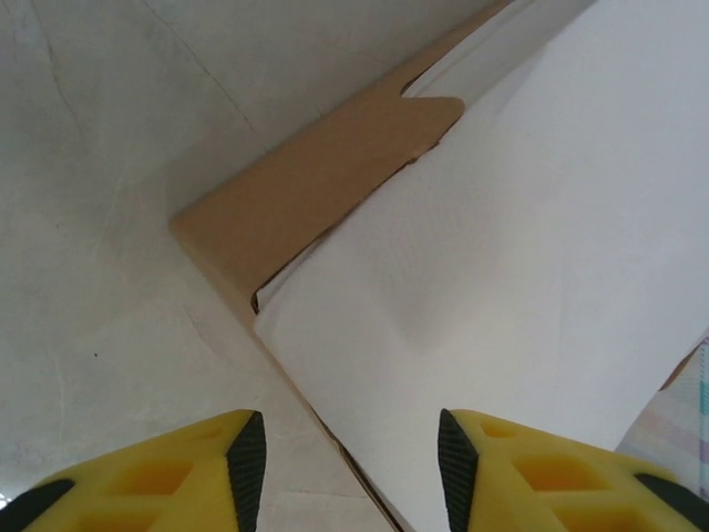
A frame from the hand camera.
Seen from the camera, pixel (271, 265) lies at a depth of 7.7 cm.
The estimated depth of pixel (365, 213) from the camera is 8.1 cm.
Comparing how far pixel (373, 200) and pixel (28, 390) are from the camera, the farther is pixel (28, 390).
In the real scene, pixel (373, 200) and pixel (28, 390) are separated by 10.2 cm, point to point.
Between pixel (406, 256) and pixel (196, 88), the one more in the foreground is pixel (406, 256).
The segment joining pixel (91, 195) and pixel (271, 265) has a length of 6.0 cm.
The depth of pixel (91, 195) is 10.6 cm.
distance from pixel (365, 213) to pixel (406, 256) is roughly 1.5 cm
